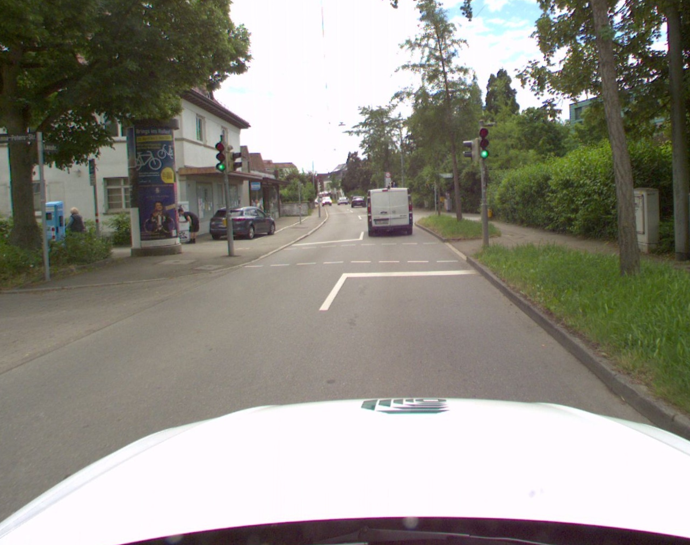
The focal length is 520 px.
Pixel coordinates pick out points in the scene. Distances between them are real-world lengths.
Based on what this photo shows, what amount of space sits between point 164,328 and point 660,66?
10562mm

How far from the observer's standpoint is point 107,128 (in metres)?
13.7

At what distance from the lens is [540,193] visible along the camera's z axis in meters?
18.9

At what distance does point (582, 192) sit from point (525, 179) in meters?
6.45

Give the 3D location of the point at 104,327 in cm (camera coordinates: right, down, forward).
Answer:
(-311, 67, 738)

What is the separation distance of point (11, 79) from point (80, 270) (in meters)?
4.47

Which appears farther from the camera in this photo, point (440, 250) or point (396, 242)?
point (396, 242)

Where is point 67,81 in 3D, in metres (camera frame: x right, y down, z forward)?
(-6.59, -4.55, 12.75)

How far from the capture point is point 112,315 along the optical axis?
826 cm

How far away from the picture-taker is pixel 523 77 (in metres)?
9.85

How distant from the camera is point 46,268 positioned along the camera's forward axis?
1246 centimetres

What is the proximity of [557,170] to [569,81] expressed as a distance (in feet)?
23.1

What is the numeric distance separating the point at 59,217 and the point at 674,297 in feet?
60.1

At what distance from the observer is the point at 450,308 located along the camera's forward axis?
7222 millimetres

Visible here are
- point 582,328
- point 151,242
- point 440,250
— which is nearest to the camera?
point 582,328

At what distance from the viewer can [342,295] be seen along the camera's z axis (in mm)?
8432

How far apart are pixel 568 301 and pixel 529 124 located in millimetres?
41123

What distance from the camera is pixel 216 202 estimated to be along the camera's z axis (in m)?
28.1

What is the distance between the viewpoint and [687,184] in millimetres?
9670

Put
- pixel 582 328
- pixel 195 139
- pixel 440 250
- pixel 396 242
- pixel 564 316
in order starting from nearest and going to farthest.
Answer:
pixel 582 328, pixel 564 316, pixel 440 250, pixel 396 242, pixel 195 139

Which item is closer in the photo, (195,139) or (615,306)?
(615,306)

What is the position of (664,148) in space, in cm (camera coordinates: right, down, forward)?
(779, -293, 1166)

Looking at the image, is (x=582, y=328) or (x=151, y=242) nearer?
(x=582, y=328)
